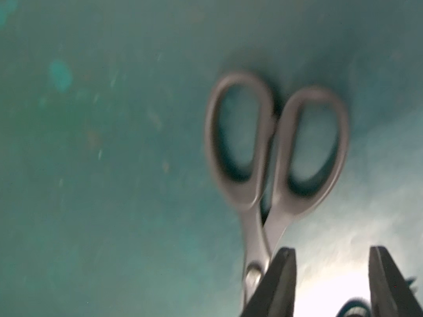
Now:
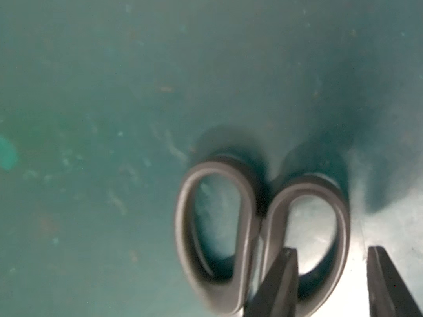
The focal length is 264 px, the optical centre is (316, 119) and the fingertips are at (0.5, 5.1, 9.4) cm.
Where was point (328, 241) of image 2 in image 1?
[332, 145]
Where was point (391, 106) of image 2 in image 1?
[383, 30]
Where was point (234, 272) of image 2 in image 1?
[253, 171]
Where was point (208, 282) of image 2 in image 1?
[231, 182]
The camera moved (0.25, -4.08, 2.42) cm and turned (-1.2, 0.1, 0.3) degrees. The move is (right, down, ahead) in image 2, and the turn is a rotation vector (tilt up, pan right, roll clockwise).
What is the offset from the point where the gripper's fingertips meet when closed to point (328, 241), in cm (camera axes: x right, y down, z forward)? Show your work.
Match in image 1: (332, 145)
Lens distortion: small
Without the rotation = (332, 145) rotated by (1.2, -0.1, -0.3) degrees = (332, 139)
Shift in y = 139 - 241 = -102 px
Pixels from centre = 139 - 119 = 20 px
Depth = (focal length × move down - pixels from centre × move ahead) / shift = (264 × (-4.08) - 20 × 2.42) / (-102) = (-1077.12 - 48.4) / (-102) = -1125.52 / (-102) = 11.0 cm
Right of the camera ≈ 0.5 cm
Down from the camera ≈ 4.8 cm
From the fingertips = (right, down, depth) - fingertips = (0.5, 4.8, 11.0) - (0.5, 5.1, 9.4) = (0.0, -0.3, 1.6) cm
Between the fingers? no
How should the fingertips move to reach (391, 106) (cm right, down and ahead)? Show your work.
Match in image 1: (383, 30)
Lens distortion: small, but non-square pixels can throw off triangulation
Depth by eye ≈ 10.9 cm
Right of the camera = (x - centre x) × depth / focal length = (391 - 316) × 10.9 / 264 = 3.1 cm
Down from the camera = (y - centre y) × depth / focal length = (106 - 119) × 10.9 / 264 = -0.5 cm
From the fingertips = (right, down, depth) - fingertips = (3.1, -0.5, 10.9) - (0.5, 5.1, 9.4) = (2.6, -5.6, 1.5) cm
Between the fingers? no
